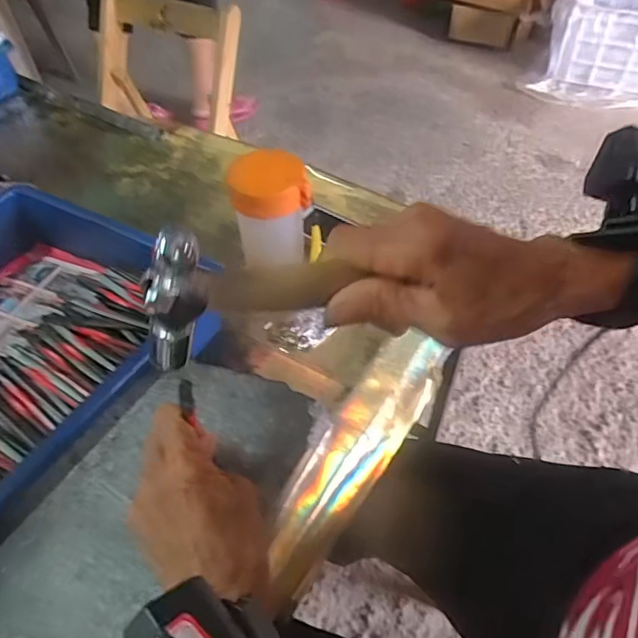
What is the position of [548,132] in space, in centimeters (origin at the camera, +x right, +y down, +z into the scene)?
(74.9, -61.0, 173.2)

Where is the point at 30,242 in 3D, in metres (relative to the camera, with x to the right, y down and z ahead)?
(-0.316, -0.084, 0.588)

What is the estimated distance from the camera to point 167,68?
1876 mm

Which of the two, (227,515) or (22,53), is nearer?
(227,515)

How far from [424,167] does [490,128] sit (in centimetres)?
33.9

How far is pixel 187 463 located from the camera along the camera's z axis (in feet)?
0.898

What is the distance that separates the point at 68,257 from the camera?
58.7 centimetres

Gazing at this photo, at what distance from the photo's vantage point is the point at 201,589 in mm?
224

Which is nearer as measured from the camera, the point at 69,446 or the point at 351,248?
the point at 351,248

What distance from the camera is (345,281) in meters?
0.238

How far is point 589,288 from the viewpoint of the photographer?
0.233 meters

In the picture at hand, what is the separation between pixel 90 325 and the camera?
0.471m

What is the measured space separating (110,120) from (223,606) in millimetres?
739

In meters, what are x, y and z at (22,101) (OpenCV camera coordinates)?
(-0.451, -0.331, 0.814)

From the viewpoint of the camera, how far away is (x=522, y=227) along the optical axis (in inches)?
56.63

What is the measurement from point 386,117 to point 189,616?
5.798 feet

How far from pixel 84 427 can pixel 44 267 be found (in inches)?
10.14

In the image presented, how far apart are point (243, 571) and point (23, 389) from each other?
26.9 cm

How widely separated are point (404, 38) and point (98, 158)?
1.834 metres

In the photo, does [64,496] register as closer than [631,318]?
No

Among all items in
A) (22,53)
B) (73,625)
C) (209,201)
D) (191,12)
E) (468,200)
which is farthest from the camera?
(22,53)

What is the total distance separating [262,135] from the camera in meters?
1.725

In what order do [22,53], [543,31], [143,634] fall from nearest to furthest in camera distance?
1. [143,634]
2. [22,53]
3. [543,31]
